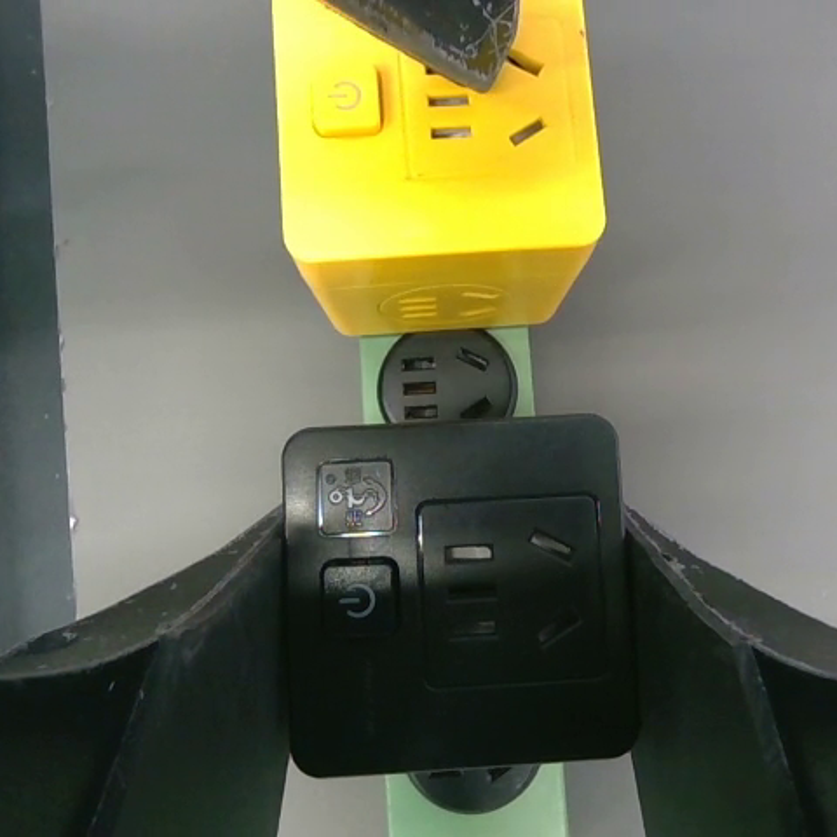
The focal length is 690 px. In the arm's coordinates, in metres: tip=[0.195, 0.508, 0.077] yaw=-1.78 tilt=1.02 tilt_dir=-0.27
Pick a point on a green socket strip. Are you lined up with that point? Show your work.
Green socket strip: at (442, 375)
Going straight down, the gripper lands at: (464, 516)
Offset right in the image ≈ -0.004 m
Offset up in the image ≈ 0.036 m
Image right, in the arm's axes = (cos(yaw), sin(yaw)) = (cos(-1.78), sin(-1.78)) = (-0.208, -0.978)
Image up, in the arm's axes = (-sin(yaw), cos(yaw)) = (0.978, -0.208)
Move = offset right × image right + offset up × image up = -0.004 × (-0.208, -0.978) + 0.036 × (0.978, -0.208) = (0.036, -0.004) m
New position = tip + move = (0.195, 0.508) + (0.036, -0.004) = (0.231, 0.504) m
Distance to move = √(0.036² + (-0.004)²) = 0.036 m
Lined up (within 0.02 m)? 0.036 ≥ 0.02, so no
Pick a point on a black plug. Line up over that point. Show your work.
Black plug: at (455, 593)
Going straight down, the gripper lands at: (464, 516)
Offset right in the image ≈ -0.004 m
Offset up in the image ≈ -0.013 m
Image right, in the arm's axes = (cos(yaw), sin(yaw)) = (cos(-1.78), sin(-1.78)) = (-0.208, -0.978)
Image up, in the arm's axes = (-sin(yaw), cos(yaw)) = (0.978, -0.208)
Move = offset right × image right + offset up × image up = -0.004 × (-0.208, -0.978) + (-0.013) × (0.978, -0.208) = (-0.012, 0.007) m
New position = tip + move = (0.195, 0.508) + (-0.012, 0.007) = (0.183, 0.515) m
Distance to move = √((-0.012)² + 0.007²) = 0.014 m
Already lined up (within 0.02 m)? 0.014 < 0.02, so yes
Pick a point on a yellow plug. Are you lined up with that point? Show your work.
Yellow plug: at (438, 166)
Going straight down, the gripper lands at: (464, 516)
Offset right in the image ≈ -0.008 m
Offset up in the image ≈ 0.063 m
Image right, in the arm's axes = (cos(yaw), sin(yaw)) = (cos(-1.78), sin(-1.78)) = (-0.208, -0.978)
Image up, in the arm's axes = (-sin(yaw), cos(yaw)) = (0.978, -0.208)
Move = offset right × image right + offset up × image up = -0.008 × (-0.208, -0.978) + 0.063 × (0.978, -0.208) = (0.063, -0.005) m
New position = tip + move = (0.195, 0.508) + (0.063, -0.005) = (0.258, 0.503) m
Distance to move = √(0.063² + (-0.005)²) = 0.063 m
Lined up (within 0.02 m)? 0.063 ≥ 0.02, so no
